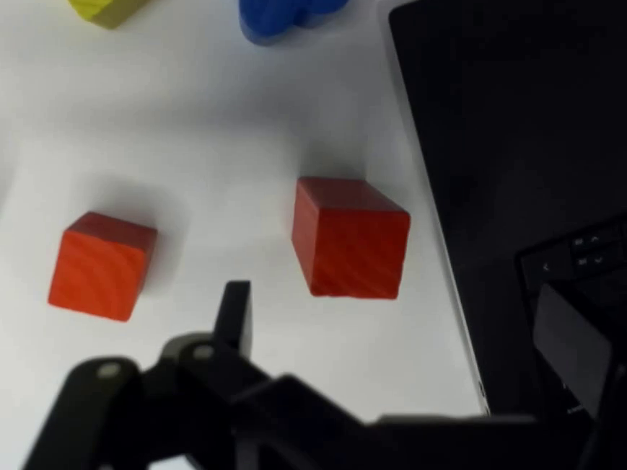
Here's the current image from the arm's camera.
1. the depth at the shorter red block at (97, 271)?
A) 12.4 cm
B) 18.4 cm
B
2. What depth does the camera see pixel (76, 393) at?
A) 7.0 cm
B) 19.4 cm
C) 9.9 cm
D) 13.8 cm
C
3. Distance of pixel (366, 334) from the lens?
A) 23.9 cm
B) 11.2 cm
A
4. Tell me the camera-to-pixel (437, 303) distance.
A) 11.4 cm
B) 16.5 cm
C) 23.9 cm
C
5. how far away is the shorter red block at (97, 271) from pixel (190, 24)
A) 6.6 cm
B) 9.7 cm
B
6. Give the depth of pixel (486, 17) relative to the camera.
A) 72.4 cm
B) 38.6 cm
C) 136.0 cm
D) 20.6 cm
D
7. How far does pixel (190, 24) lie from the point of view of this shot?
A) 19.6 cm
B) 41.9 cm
A
